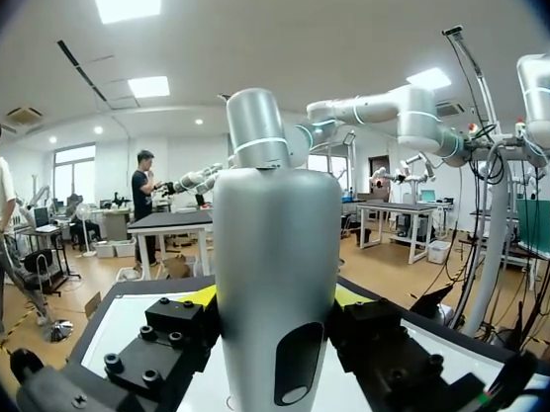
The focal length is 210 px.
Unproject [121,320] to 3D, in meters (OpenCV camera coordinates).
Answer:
(-0.323, 0.236, 0.298)

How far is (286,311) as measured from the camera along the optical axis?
2.89 inches

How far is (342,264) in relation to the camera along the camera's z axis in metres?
2.650

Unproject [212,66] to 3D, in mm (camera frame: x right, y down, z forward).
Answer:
(-820, -1830, 2204)

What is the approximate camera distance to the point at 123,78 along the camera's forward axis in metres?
1.863

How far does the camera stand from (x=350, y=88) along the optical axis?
9.439 ft

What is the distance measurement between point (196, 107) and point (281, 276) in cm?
396.9

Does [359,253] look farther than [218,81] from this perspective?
Yes

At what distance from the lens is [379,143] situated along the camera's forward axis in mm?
5538

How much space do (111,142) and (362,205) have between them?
19.212ft

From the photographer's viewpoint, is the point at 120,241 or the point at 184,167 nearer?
the point at 120,241

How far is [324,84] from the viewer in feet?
9.259

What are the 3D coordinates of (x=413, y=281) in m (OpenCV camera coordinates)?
(1.565, 0.835, 1.862)

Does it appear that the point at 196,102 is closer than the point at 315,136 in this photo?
No

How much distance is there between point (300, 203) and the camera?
73mm

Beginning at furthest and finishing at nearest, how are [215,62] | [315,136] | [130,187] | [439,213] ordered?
[130,187] → [439,213] → [215,62] → [315,136]

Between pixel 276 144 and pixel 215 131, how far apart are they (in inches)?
196.17

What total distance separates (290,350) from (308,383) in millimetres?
32

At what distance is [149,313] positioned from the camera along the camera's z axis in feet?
0.216

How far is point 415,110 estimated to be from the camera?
16.20 inches

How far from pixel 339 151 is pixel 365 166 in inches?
36.35

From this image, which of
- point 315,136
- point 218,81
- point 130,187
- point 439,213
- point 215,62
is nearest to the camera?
point 315,136

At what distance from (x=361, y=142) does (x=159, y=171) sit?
5483 mm
